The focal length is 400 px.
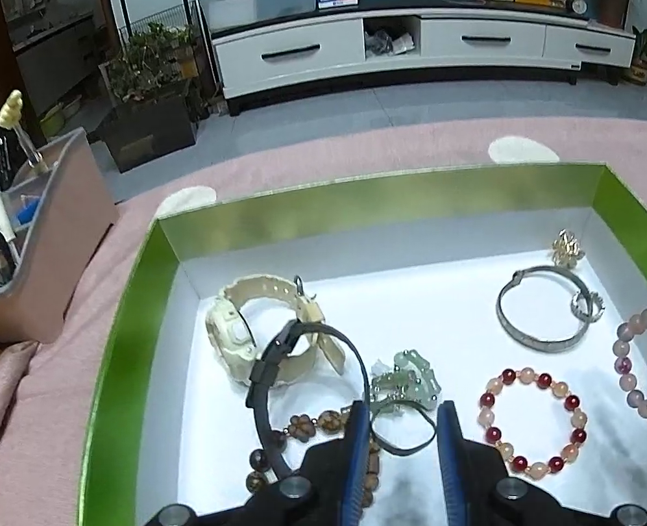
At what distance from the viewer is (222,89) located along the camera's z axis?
5.174ft

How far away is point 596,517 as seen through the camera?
5.5cm

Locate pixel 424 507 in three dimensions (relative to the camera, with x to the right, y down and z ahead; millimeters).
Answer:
(41, 108, 149)

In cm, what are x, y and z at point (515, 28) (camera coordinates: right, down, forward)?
(78.2, -108.3, 141.0)

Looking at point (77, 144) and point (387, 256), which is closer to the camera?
point (387, 256)

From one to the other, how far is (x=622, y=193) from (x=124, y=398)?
28.3 centimetres

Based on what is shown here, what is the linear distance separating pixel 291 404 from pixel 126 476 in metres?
0.094

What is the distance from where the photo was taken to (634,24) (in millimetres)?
1506

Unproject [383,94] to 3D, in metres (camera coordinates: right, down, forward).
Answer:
(0.230, -0.726, 1.591)

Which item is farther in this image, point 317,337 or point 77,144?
point 77,144

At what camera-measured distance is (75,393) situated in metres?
0.231

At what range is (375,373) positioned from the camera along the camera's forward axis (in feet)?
0.658

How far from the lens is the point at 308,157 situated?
370 mm

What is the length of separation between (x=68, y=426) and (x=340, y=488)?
9.13 inches

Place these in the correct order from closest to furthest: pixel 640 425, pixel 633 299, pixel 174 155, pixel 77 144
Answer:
1. pixel 640 425
2. pixel 633 299
3. pixel 77 144
4. pixel 174 155

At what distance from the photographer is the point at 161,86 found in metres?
1.552

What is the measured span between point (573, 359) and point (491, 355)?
0.161 ft

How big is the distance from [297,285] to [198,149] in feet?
4.699

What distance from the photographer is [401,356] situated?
7.53 inches

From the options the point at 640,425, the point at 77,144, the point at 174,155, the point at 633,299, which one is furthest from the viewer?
the point at 174,155

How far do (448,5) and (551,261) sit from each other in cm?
161.5

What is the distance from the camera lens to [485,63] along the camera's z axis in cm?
154.2

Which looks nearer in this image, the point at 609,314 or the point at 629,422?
the point at 629,422
